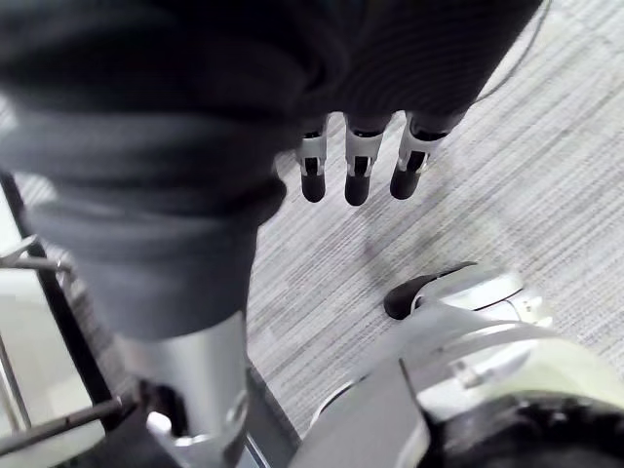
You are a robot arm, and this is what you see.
Between the point at (x=621, y=211) and the point at (x=580, y=265), how far is it (cm)? Round it. Leave out the unit.
12
Which would the camera see as farther away: the point at (x=526, y=218) or the point at (x=240, y=206)?
point at (x=526, y=218)
What depth does the camera see the point at (x=621, y=211) at (cm)? Round it. Leave out the unit.
49
Work out how far the point at (x=240, y=206) is from the point at (x=526, y=218). (Unit: cm) Round it. Leave out the unit.
63
What's the range from the camera to the point at (x=510, y=53) (cm)? Round it. Leave out the unit.
58
